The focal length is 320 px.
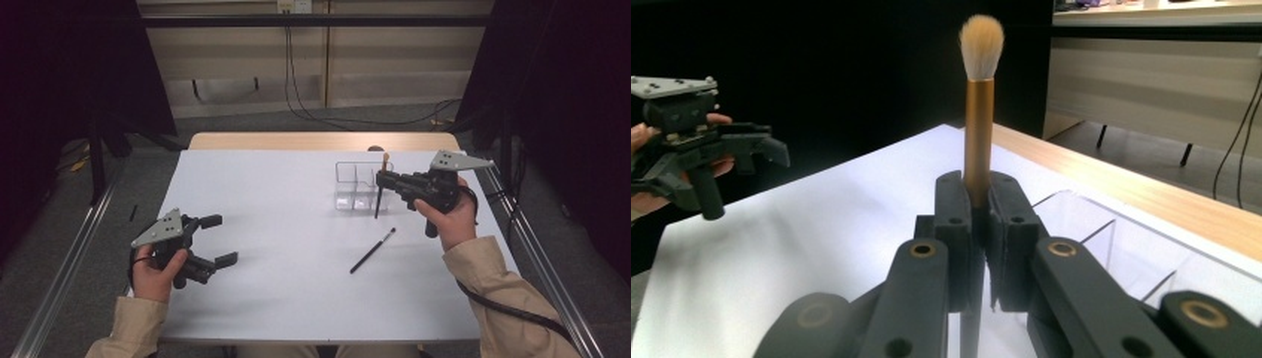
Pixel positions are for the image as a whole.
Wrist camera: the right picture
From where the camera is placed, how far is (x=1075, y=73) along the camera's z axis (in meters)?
1.58

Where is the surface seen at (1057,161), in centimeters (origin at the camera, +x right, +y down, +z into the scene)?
(17.8, -2.6, 51.7)

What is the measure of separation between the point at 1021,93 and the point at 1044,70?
123 mm

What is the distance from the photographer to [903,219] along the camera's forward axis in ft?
1.34

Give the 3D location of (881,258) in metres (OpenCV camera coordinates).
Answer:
(-0.070, 0.088, 0.353)

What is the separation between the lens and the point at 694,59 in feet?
2.52

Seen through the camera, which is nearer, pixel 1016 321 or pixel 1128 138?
pixel 1016 321

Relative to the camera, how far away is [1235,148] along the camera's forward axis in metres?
1.16

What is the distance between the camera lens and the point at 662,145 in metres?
0.32

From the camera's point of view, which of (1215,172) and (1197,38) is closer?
(1197,38)

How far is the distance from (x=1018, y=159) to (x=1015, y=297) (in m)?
0.43

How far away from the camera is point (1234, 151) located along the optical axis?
45.75 inches

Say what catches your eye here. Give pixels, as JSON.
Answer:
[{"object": "gold-handled brush", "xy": [976, 112]}]

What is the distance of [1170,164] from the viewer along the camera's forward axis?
63.27 inches

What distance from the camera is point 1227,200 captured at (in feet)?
4.15

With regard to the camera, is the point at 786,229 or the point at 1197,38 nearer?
the point at 786,229

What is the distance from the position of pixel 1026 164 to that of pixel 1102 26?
2.692 feet

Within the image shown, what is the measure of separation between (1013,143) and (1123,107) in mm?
1117
